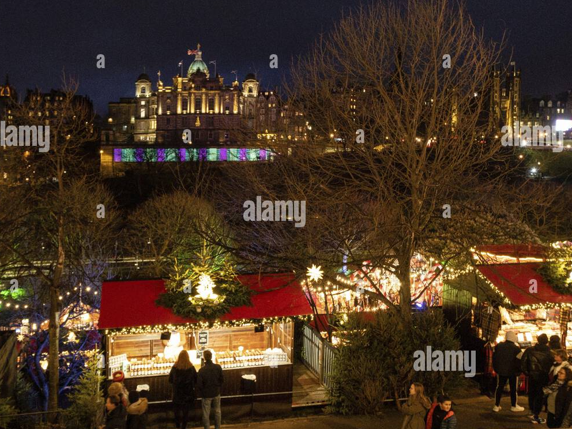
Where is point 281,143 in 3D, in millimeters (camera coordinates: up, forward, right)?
(1545, 12423, -96)

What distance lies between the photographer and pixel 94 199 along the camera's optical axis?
23452 mm

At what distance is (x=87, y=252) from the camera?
83.2 feet

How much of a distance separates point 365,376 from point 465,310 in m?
4.11

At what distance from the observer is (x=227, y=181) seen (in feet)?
145

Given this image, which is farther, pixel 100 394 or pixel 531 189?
pixel 531 189

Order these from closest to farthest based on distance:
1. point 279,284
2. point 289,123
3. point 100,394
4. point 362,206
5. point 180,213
1. point 100,394
2. point 279,284
3. point 289,123
4. point 362,206
5. point 180,213

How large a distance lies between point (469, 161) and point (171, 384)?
7.20m

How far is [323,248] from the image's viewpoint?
20247 millimetres

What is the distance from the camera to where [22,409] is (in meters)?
11.6

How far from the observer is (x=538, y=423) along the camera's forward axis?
28.6ft

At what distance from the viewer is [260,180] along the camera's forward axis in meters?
13.9

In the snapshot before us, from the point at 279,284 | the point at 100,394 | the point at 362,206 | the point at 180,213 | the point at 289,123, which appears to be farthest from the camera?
the point at 180,213

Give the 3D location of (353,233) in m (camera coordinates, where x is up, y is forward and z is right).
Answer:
(-0.50, 14.49, 1.74)

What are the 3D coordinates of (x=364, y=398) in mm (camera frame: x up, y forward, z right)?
(-3049, 9249, 1307)

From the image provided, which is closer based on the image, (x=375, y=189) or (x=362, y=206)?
(x=375, y=189)

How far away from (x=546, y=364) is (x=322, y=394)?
3.89m

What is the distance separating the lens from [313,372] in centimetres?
1155

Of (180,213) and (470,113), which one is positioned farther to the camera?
(180,213)

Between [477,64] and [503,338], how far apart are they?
18.0 feet

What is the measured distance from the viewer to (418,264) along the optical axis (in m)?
15.5

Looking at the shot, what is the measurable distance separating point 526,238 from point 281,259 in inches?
208

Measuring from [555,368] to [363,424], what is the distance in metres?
3.02
